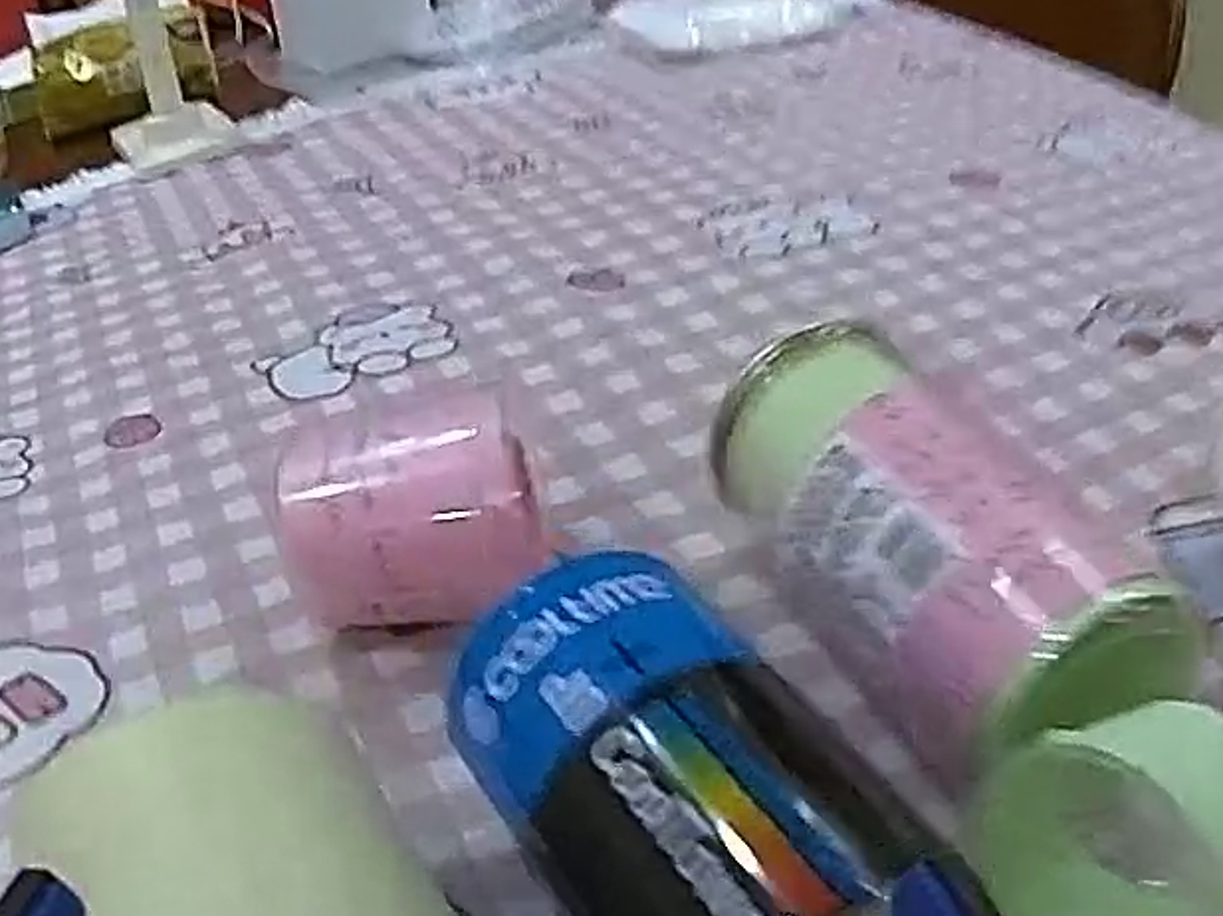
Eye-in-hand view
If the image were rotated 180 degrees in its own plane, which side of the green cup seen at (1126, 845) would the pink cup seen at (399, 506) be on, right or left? right
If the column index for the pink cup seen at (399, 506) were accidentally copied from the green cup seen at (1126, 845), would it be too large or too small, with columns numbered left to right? too large
